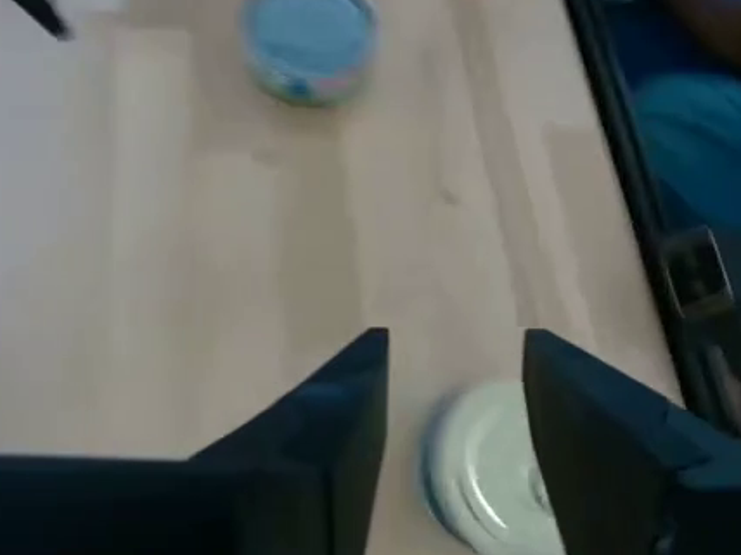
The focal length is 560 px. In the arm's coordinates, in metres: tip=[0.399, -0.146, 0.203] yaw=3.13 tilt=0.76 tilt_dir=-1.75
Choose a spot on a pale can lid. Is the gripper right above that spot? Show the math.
Pale can lid: at (485, 465)
Where the gripper would land: (355, 439)
Offset right in the picture ≈ 0.053 m
Offset up in the picture ≈ -0.015 m
Picture right, in the arm's axes = (cos(yaw), sin(yaw)) = (cos(3.13), sin(3.13)) = (-1.000, 0.012)
Picture up, in the arm's axes = (-sin(yaw), cos(yaw)) = (-0.012, -1.000)
Move = offset right × picture right + offset up × picture up = 0.053 × (-1.000, 0.012) + (-0.015) × (-0.012, -1.000) = (-0.053, 0.016) m
New position = tip + move = (0.399, -0.146) + (-0.053, 0.016) = (0.346, -0.130) m
Distance to move = √((-0.053)² + 0.016²) = 0.055 m
Lined up (within 0.02 m)? 0.055 ≥ 0.02, so no
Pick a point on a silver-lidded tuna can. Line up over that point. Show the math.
Silver-lidded tuna can: at (307, 33)
Where the gripper would land: (355, 439)
Offset right in the picture ≈ -0.039 m
Offset up in the picture ≈ 0.243 m
Picture right, in the arm's axes = (cos(yaw), sin(yaw)) = (cos(3.13), sin(3.13)) = (-1.000, 0.012)
Picture up, in the arm's axes = (-sin(yaw), cos(yaw)) = (-0.012, -1.000)
Move = offset right × picture right + offset up × picture up = -0.039 × (-1.000, 0.012) + 0.243 × (-0.012, -1.000) = (0.036, -0.243) m
New position = tip + move = (0.399, -0.146) + (0.036, -0.243) = (0.435, -0.389) m
Distance to move = √(0.036² + (-0.243)²) = 0.246 m
Lined up to begin with (within 0.02 m)? 0.246 ≥ 0.02, so no
